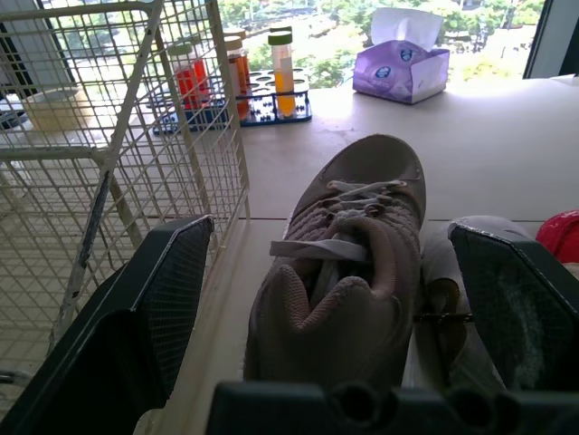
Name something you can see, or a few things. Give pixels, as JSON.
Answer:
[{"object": "small grey shoe", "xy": [442, 282]}]

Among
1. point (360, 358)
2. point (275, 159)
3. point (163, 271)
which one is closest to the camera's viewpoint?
point (163, 271)

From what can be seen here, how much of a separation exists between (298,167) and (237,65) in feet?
0.658

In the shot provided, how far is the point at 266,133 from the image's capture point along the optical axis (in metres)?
0.506

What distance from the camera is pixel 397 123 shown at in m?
0.479

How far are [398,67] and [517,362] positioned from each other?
541 millimetres

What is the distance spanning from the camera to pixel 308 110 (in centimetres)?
54.3

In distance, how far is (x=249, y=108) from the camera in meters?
0.537

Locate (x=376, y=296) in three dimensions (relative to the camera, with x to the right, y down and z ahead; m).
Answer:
(0.026, 0.023, 0.105)

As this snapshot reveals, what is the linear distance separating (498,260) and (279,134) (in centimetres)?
44.4

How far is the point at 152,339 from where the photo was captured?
0.064 meters

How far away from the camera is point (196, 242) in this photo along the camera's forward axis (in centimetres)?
9.1

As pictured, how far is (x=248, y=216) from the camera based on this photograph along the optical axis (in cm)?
31.9

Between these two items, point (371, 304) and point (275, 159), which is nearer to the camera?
point (371, 304)

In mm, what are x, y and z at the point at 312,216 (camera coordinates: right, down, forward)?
(11, -2, 164)

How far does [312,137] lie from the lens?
18.64 inches

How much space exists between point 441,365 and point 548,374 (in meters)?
0.134

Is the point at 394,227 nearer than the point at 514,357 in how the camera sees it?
No
